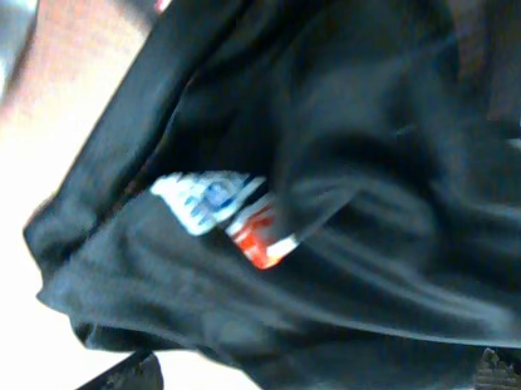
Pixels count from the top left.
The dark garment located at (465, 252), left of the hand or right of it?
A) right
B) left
A

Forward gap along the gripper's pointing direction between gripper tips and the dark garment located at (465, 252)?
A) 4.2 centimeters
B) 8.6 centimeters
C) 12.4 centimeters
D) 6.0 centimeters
D

